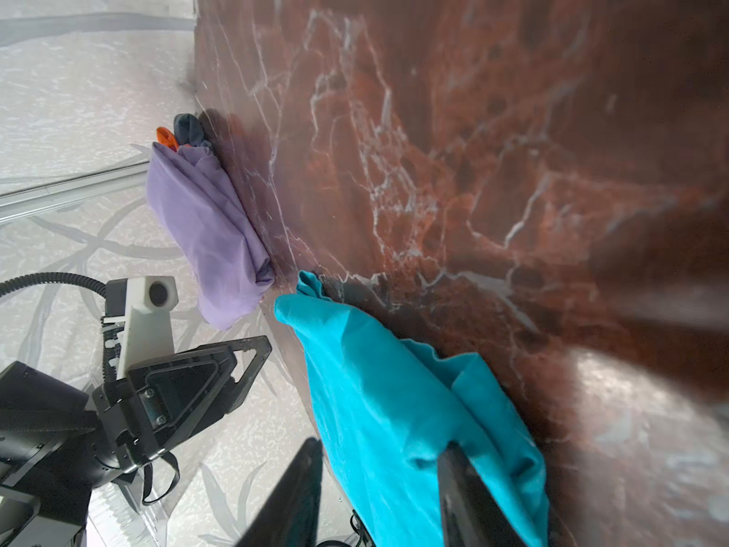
Please identify which of the surface at <251, 369> and the surface at <631, 387> is nearest the camera. Answer: The surface at <631, 387>.
Taking depth into account, what's the distance between the surface at <34, 261> and the surface at <179, 186>? Answer: 0.448 m.
Say how far the surface at <631, 387> is from the surface at <427, 73>. Answer: 0.095 m.
Could you estimate how far the surface at <563, 361> is from the camera? Answer: 0.086 m.
Does the surface at <34, 261> appear closer to the camera than the surface at <364, 324> in this picture? Answer: No.
Which one is more distant from the lens: the surface at <427, 73> or the surface at <179, 186>? Answer: The surface at <179, 186>.
